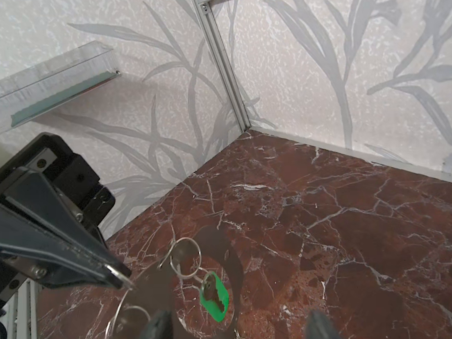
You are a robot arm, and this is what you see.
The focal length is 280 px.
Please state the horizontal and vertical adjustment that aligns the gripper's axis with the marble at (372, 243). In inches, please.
It's 8.9 in right and 8.7 in down.
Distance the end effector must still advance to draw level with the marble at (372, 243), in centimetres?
Still 28.2 cm.
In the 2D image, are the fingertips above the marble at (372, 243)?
No.
